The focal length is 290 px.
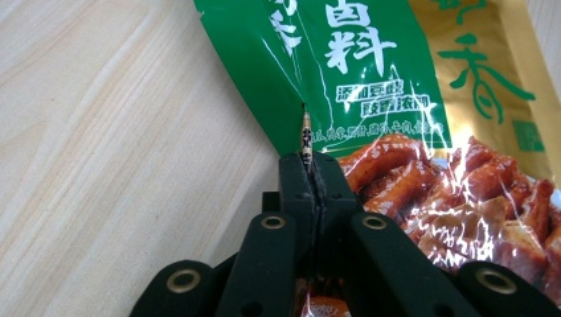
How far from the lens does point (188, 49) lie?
136 millimetres

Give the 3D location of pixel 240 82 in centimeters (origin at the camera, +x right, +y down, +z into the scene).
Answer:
(-1.6, -3.0, 11.4)

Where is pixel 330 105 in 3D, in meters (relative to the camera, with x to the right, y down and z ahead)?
(0.019, -0.021, 0.113)

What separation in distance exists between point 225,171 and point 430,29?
0.110 m

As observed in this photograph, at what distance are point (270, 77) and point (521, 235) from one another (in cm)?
10.6

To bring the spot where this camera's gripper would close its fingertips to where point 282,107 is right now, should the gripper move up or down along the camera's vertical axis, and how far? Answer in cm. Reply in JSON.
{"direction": "up", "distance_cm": 2.6}

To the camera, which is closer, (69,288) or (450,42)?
(69,288)

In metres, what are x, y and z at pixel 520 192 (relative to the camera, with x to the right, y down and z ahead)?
(0.087, 0.012, 0.103)

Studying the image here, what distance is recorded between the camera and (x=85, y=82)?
0.425 feet

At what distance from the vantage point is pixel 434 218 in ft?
0.329

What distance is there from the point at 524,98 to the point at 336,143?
8.8 cm

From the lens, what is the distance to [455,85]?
0.381 ft

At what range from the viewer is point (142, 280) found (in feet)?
0.341

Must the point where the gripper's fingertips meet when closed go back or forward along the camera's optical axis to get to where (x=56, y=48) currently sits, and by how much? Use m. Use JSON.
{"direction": "forward", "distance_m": 0.022}

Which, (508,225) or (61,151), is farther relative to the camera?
(61,151)

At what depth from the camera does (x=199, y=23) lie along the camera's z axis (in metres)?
0.141

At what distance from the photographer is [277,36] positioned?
120 millimetres

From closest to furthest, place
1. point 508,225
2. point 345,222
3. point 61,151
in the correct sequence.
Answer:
1. point 345,222
2. point 508,225
3. point 61,151

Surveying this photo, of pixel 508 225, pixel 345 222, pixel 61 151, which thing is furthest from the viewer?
pixel 61 151

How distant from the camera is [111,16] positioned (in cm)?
14.1

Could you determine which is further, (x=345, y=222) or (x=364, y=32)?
(x=364, y=32)

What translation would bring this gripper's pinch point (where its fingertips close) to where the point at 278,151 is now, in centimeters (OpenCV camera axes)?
(-1.0, -1.0, 0.1)

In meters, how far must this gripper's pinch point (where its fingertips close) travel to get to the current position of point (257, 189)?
0.020

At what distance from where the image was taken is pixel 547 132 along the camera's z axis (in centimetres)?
11.8

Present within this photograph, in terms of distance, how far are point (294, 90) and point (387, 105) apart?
0.121 feet

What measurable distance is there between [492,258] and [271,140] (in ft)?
0.293

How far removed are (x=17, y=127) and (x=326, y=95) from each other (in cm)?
13.2
